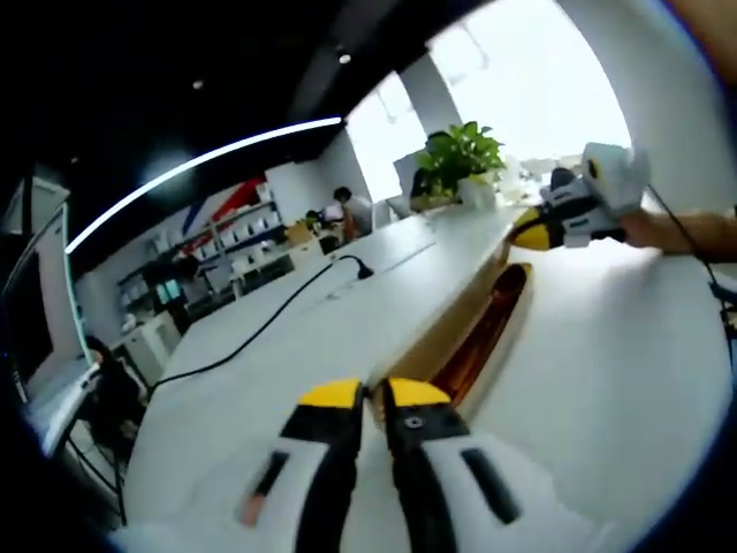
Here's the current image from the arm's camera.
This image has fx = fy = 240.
The distance between the lens and the long wooden cutlery case at 434,346 is 0.161 m.
Along the camera's viewing axis, the spot at pixel 218,286 is 3.355 m out.
Of the potted plant at 463,163 and the spot at pixel 344,116, the lower depth value goes to the potted plant at 463,163.
The spot at pixel 449,395 lies at roughly 0.145 m from the camera.
Between the spot at pixel 410,388 and the spot at pixel 327,156, the greater distance from the camera belongs to the spot at pixel 327,156.
